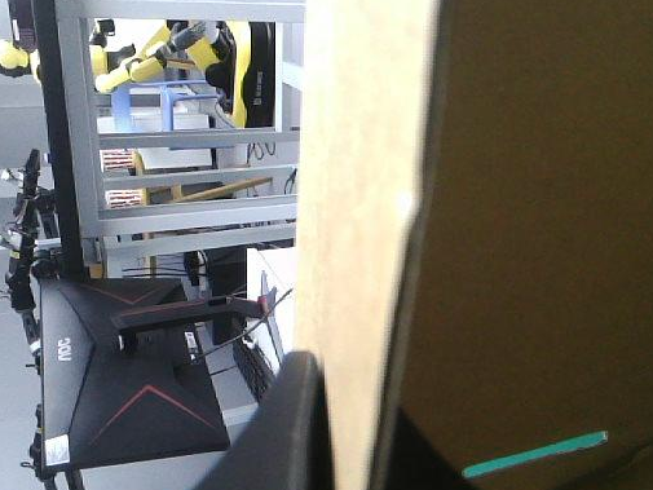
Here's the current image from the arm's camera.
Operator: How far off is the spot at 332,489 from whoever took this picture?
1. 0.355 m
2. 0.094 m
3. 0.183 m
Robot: 2.
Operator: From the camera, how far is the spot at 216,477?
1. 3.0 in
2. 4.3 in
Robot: 1.
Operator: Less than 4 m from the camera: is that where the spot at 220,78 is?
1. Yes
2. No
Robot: 1.
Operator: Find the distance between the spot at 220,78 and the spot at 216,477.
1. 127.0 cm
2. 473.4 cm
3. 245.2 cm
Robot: 3.
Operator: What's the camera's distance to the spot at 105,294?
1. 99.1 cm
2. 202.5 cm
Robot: 1.
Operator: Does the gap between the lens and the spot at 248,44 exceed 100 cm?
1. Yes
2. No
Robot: 1.
